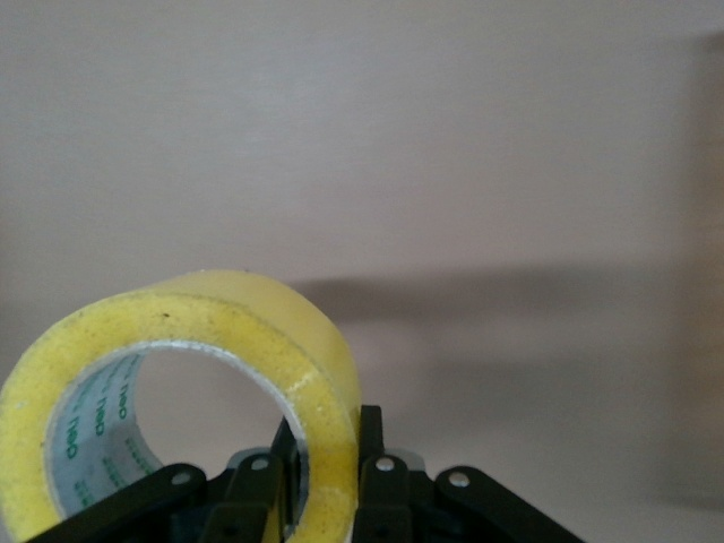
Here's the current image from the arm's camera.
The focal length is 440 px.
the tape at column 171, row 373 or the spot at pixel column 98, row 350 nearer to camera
spot at pixel column 98, row 350
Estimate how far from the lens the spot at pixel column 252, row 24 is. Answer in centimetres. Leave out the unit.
25.8
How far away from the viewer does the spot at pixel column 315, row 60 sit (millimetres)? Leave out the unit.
259
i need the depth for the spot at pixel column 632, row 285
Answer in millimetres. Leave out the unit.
264
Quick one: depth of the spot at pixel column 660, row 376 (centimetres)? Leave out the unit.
27.1
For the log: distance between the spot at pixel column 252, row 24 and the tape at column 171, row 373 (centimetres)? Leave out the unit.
23.1
